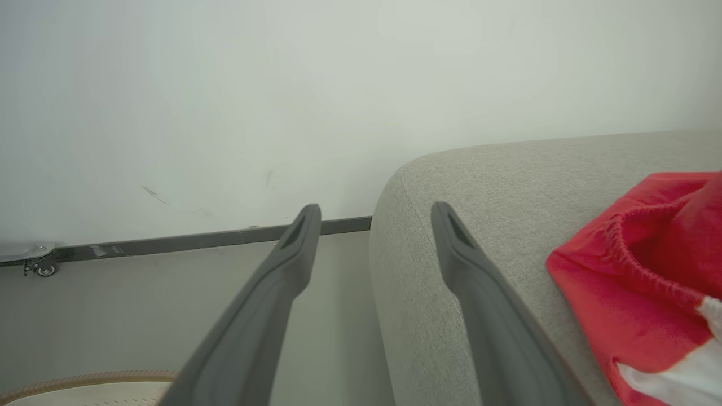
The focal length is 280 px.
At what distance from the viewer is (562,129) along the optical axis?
70.0 centimetres

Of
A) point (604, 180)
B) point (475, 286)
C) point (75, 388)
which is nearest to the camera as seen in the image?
point (475, 286)

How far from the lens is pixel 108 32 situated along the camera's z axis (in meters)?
0.47

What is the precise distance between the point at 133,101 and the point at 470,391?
0.74m

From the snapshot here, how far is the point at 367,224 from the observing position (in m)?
0.82

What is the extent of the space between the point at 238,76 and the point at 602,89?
2.706 feet

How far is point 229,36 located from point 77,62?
293 mm

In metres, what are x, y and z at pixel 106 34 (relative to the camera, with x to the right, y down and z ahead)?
(-0.457, -0.339, 0.474)

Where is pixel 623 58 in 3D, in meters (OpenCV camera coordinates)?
(0.594, -0.375, 0.602)

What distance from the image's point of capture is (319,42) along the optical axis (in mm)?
526

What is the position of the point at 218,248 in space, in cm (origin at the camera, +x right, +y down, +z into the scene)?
(-40.4, 7.0, 78.6)

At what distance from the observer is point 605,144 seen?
0.37 m

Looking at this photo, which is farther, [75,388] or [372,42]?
[372,42]

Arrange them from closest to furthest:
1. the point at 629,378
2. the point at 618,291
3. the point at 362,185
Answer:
the point at 629,378
the point at 618,291
the point at 362,185

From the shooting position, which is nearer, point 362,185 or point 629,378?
point 629,378

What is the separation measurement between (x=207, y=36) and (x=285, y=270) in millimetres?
605

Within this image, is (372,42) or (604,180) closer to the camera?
(604,180)

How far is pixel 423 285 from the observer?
0.886 feet

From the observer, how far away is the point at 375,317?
62.0 centimetres

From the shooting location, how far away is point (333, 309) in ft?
2.08

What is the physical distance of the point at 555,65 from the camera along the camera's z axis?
0.60m

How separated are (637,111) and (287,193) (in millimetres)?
930

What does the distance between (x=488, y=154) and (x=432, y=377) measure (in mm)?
284
